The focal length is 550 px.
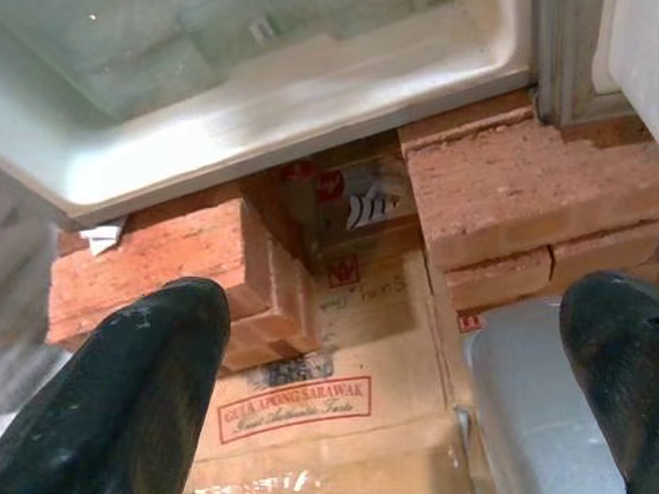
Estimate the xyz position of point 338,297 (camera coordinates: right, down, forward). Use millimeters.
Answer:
(11, 60, 643)

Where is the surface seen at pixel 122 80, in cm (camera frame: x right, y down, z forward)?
(-17.7, -14.3, 49.2)

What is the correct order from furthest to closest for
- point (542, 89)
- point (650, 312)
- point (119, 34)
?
point (119, 34)
point (542, 89)
point (650, 312)

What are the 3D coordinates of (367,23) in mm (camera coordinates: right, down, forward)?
(33, -187, 470)

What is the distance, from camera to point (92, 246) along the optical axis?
0.530 metres

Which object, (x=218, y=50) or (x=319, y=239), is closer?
(x=218, y=50)

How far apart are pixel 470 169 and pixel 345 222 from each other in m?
0.264

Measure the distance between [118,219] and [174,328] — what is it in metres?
0.481

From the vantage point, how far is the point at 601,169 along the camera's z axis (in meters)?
0.403

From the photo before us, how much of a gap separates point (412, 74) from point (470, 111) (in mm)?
58

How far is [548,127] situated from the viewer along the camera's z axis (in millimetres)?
431

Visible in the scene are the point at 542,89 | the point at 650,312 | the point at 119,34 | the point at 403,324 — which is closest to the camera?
the point at 650,312

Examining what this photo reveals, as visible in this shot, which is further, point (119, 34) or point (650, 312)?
point (119, 34)

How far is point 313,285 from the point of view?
2.128 ft

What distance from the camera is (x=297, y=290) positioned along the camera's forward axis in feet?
1.941

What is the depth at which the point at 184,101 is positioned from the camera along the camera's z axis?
507 mm

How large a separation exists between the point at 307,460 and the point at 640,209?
1.304 ft

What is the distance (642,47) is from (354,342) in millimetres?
420

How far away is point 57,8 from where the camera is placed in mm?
433

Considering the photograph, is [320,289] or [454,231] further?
[320,289]

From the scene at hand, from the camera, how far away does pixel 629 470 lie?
0.077 m

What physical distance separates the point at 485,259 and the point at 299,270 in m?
0.225

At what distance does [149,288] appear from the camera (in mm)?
493
